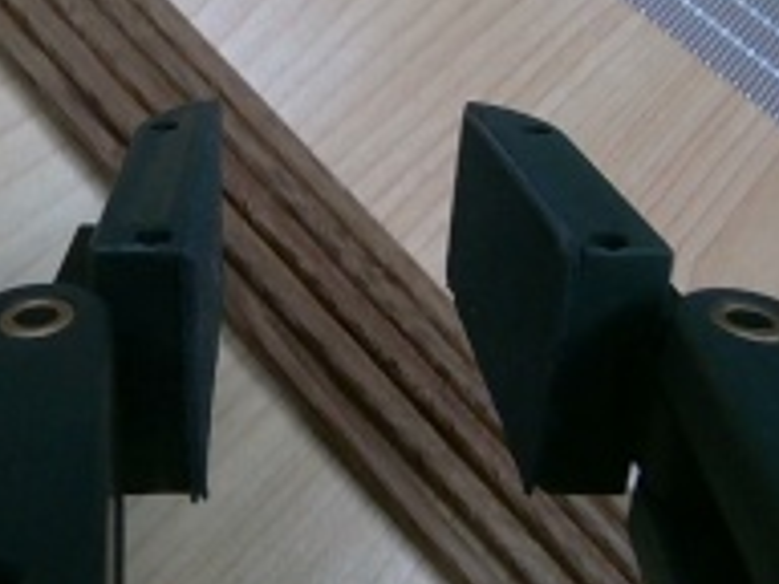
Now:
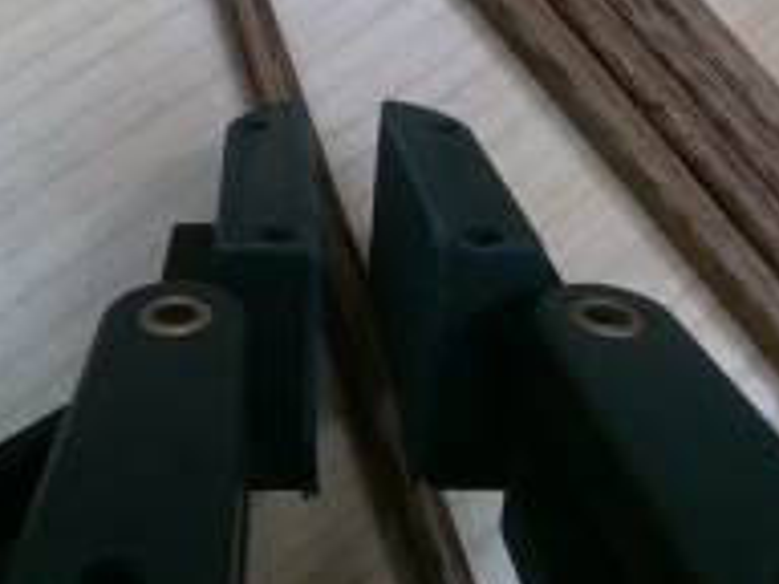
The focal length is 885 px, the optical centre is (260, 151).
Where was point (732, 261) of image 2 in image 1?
[457, 486]
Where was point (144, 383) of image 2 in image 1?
on the gripper
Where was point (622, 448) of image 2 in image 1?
on the gripper
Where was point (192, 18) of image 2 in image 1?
hidden
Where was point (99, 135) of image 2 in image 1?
out of view
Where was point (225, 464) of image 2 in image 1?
on the gripper
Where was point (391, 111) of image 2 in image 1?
on the gripper
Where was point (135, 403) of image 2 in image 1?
on the gripper
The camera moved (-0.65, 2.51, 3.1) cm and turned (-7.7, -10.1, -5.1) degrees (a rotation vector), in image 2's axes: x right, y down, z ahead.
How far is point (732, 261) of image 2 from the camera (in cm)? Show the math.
Same point in image 1: (457, 486)
Lens distortion: small
Without the rotation = (457, 486) rotated by (7.7, 10.1, 5.1) degrees = (590, 393)
Parallax in x = 590 - 732 = -142 px
Pixels from centre = 590 - 260 = 330 px
Depth = (focal length * move right - pixels from centre * move ahead) / parallax = (885 * (-0.65) - 330 * 3.1) / (-142) = (-575.25 - 1023) / (-142) = -1598.25 / (-142) = 11.3 cm
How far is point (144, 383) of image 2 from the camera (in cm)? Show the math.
Same point in image 1: it moves with the camera, so can't triangulate
Depth by eye ~ 6.3 cm
